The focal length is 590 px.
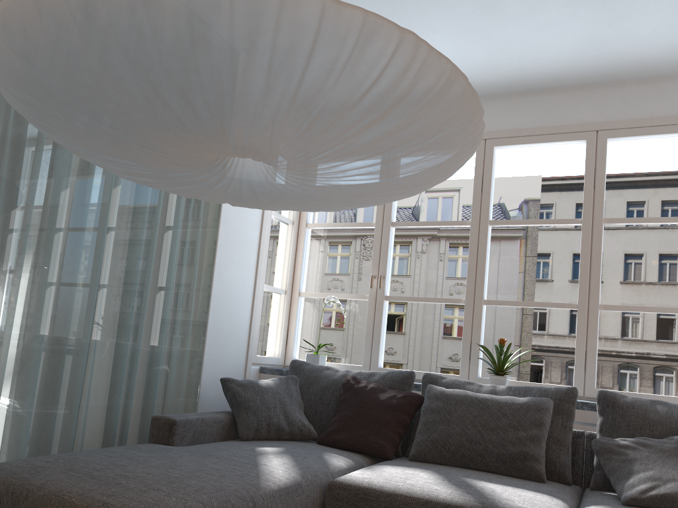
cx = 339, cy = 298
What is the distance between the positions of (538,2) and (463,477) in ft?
7.74

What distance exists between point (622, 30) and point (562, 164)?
25998mm

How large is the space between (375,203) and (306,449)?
143 centimetres

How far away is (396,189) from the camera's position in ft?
6.28

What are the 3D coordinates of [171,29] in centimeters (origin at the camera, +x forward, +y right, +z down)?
(120, -34, -55)

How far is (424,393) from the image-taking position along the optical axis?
3.27 meters

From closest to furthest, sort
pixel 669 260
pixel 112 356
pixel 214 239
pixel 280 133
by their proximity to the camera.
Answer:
1. pixel 280 133
2. pixel 112 356
3. pixel 214 239
4. pixel 669 260

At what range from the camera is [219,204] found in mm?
3606

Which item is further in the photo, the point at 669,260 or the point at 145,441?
the point at 669,260

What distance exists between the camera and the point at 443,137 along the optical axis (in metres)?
1.59

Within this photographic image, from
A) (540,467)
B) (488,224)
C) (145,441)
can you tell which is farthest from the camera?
(488,224)

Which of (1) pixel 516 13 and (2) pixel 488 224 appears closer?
(1) pixel 516 13

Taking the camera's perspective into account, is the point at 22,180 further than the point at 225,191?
Yes

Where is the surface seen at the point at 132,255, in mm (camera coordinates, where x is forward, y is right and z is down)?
(2987, -1052, -216)

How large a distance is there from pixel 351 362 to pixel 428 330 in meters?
9.48

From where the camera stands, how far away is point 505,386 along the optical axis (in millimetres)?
3152

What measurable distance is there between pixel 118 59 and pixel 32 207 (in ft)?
4.73

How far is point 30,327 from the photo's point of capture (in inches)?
97.8

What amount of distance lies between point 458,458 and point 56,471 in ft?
5.82

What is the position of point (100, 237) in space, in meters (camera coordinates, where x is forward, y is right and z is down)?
(2.80, -1.14, -0.29)

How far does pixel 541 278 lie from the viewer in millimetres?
57491

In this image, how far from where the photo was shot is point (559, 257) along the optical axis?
56.8m

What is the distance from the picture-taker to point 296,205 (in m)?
2.13
